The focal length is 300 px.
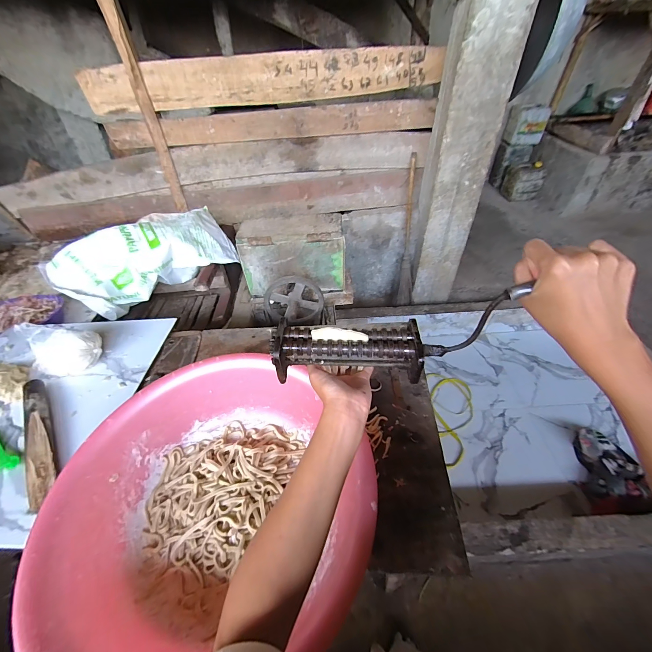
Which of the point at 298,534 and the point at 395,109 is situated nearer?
the point at 298,534

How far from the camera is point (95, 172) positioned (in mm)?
1465

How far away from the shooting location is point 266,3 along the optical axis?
1.78m

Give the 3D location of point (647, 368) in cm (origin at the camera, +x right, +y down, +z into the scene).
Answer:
(26.5, 3.5, 24.6)

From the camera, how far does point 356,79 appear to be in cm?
132.8

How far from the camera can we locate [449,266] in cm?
172.8

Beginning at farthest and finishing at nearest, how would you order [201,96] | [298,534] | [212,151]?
[212,151] → [201,96] → [298,534]

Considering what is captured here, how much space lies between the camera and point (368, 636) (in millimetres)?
922

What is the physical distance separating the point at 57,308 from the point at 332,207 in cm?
135.2

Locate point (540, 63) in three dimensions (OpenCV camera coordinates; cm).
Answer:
(79.8, -97.7, 111.1)

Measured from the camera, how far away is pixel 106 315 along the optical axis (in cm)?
111.7

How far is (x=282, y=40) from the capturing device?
2141 millimetres

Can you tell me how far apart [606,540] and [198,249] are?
1717 mm

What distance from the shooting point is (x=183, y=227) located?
1.26 m

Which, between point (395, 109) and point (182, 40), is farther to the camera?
point (182, 40)

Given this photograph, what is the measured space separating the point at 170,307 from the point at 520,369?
1819 mm

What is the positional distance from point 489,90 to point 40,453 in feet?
5.70

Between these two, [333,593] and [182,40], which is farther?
[182,40]

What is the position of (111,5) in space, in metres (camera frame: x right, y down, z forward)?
(-0.766, -1.146, 1.069)

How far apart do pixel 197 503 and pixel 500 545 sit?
956 mm

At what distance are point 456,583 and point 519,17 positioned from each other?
1.98m

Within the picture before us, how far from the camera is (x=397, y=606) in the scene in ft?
3.21

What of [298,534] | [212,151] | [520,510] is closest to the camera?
[298,534]
